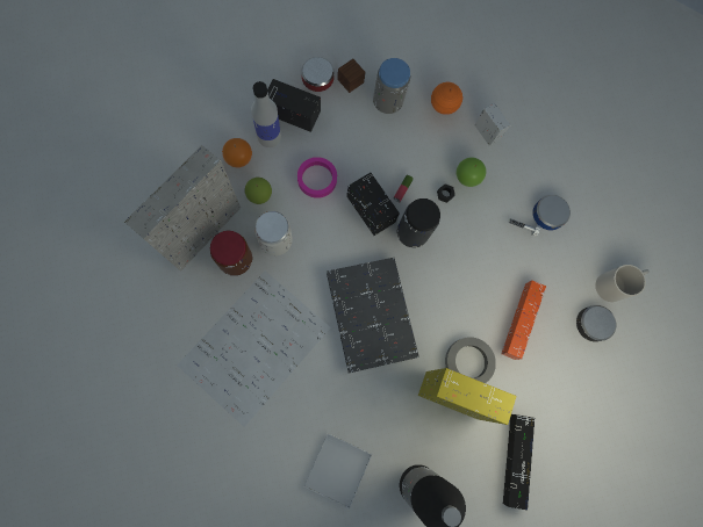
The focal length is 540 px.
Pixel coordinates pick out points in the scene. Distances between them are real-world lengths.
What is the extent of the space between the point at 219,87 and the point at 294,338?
682 mm

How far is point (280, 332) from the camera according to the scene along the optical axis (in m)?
1.269

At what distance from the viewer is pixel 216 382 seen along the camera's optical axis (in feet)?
4.050

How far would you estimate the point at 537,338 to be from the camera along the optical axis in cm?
130.2

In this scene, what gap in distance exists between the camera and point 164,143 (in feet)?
4.463

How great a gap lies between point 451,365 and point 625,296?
43.5cm

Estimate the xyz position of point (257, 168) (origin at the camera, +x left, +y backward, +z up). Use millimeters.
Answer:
(237, -1359, 238)

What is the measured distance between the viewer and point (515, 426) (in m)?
1.215

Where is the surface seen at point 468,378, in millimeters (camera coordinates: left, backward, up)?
(-231, -1067, -228)

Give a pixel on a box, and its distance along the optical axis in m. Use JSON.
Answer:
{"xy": [518, 462], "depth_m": 1.197}

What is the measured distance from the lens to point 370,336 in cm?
125.0

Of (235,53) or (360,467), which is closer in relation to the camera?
(360,467)

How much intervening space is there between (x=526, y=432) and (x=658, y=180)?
2.460 ft

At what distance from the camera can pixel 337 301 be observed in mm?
1264

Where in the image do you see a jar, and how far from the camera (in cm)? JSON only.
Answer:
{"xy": [231, 253], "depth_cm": 118.8}

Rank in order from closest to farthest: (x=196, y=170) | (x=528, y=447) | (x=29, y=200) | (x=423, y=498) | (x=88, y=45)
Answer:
(x=423, y=498), (x=196, y=170), (x=528, y=447), (x=29, y=200), (x=88, y=45)

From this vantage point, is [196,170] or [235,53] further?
[235,53]

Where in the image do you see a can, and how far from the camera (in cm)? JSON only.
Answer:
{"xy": [596, 323], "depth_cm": 128.3}

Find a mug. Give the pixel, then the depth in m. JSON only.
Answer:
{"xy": [624, 280], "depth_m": 1.335}

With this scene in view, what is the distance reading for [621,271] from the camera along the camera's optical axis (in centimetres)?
131.4

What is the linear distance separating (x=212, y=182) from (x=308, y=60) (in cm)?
50.2
